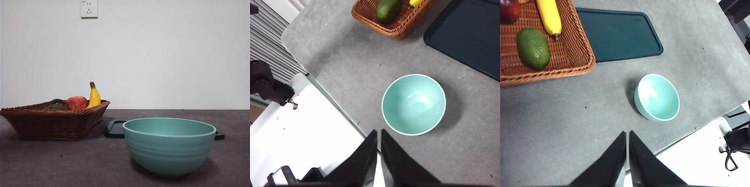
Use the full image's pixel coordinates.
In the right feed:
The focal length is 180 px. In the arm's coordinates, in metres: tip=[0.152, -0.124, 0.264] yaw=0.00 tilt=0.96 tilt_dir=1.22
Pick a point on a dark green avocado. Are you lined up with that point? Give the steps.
Dark green avocado: pixel (533, 47)
Going straight down, the gripper lands at: (568, 173)
Offset right in the picture ≈ -0.102 m
Offset up in the picture ≈ 0.194 m
Picture right, in the arm's axes = (cos(yaw), sin(yaw)) = (cos(0.00), sin(0.00)) = (1.000, 0.000)
Picture up, in the arm's axes = (-sin(yaw), cos(yaw)) = (0.000, 1.000)
Move = offset right × picture right + offset up × picture up = -0.102 × (1.000, 0.000) + 0.194 × (0.000, 1.000) = (-0.102, 0.194) m
New position = tip + move = (0.152, -0.124) + (-0.102, 0.194) = (0.050, 0.070) m
Distance to move = √((-0.102)² + 0.194²) = 0.219 m
Lined up (within 0.02 m)? 0.219 ≥ 0.02, so no
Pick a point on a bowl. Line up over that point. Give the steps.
Bowl: pixel (657, 97)
Going straight down, the gripper lands at: (568, 173)
Offset right in the picture ≈ 0.204 m
Offset up in the picture ≈ 0.194 m
Picture right, in the arm's axes = (cos(yaw), sin(yaw)) = (cos(0.00), sin(0.00)) = (1.000, 0.000)
Picture up, in the arm's axes = (-sin(yaw), cos(yaw)) = (0.000, 1.000)
Move = offset right × picture right + offset up × picture up = 0.204 × (1.000, 0.000) + 0.194 × (0.000, 1.000) = (0.204, 0.194) m
New position = tip + move = (0.152, -0.124) + (0.204, 0.194) = (0.356, 0.070) m
Distance to move = √(0.204² + 0.194²) = 0.282 m
Already lined up (within 0.02 m)? 0.282 ≥ 0.02, so no
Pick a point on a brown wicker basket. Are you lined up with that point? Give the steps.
Brown wicker basket: pixel (574, 50)
Going straight down, the gripper lands at: (568, 173)
Offset right in the picture ≈ -0.033 m (measured in the arm's xy plane; from this camera angle, the point appears right of the landing spot)
Offset up in the picture ≈ 0.237 m
Picture right, in the arm's axes = (cos(yaw), sin(yaw)) = (cos(0.00), sin(0.00)) = (1.000, 0.000)
Picture up, in the arm's axes = (-sin(yaw), cos(yaw)) = (0.000, 1.000)
Move = offset right × picture right + offset up × picture up = -0.033 × (1.000, 0.000) + 0.237 × (0.000, 1.000) = (-0.033, 0.237) m
New position = tip + move = (0.152, -0.124) + (-0.033, 0.237) = (0.119, 0.113) m
Distance to move = √((-0.033)² + 0.237²) = 0.239 m
Lined up (within 0.02 m)? 0.239 ≥ 0.02, so no
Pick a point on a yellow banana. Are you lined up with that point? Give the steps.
Yellow banana: pixel (550, 16)
Going straight down, the gripper lands at: (568, 173)
Offset right in the picture ≈ -0.093 m
Offset up in the picture ≈ 0.288 m
Picture right, in the arm's axes = (cos(yaw), sin(yaw)) = (cos(0.00), sin(0.00)) = (1.000, 0.000)
Picture up, in the arm's axes = (-sin(yaw), cos(yaw)) = (0.000, 1.000)
Move = offset right × picture right + offset up × picture up = -0.093 × (1.000, 0.000) + 0.288 × (0.000, 1.000) = (-0.093, 0.288) m
New position = tip + move = (0.152, -0.124) + (-0.093, 0.288) = (0.059, 0.164) m
Distance to move = √((-0.093)² + 0.288²) = 0.303 m
Lined up (within 0.02 m)? 0.303 ≥ 0.02, so no
